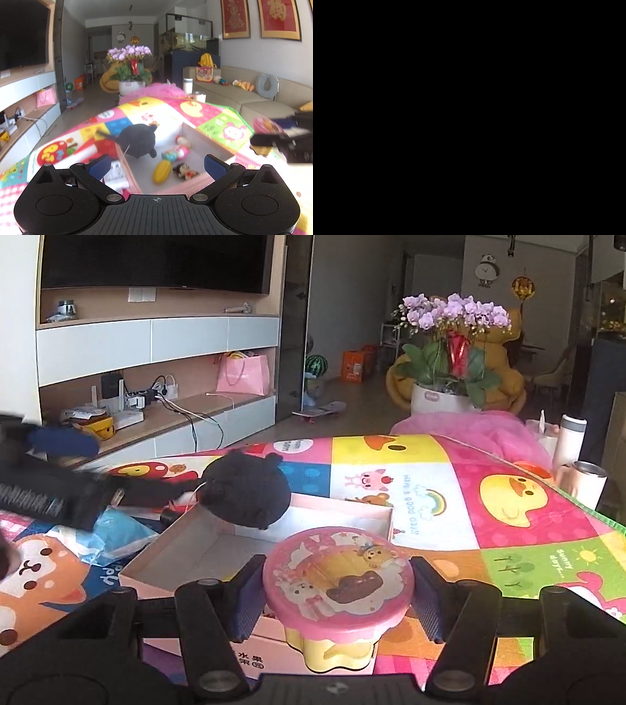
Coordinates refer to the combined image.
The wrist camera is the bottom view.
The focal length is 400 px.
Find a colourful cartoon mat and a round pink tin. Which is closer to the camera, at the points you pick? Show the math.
Colourful cartoon mat: pixel (496, 492), depth ~ 57.7 cm
Round pink tin: pixel (335, 585), depth ~ 11.7 cm
Compare the depths: 11.7 < 57.7
Closer: round pink tin
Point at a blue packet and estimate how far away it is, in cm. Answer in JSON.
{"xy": [116, 529], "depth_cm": 36.3}
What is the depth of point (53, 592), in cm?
31.1
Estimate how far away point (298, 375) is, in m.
2.87
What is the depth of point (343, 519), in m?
0.42
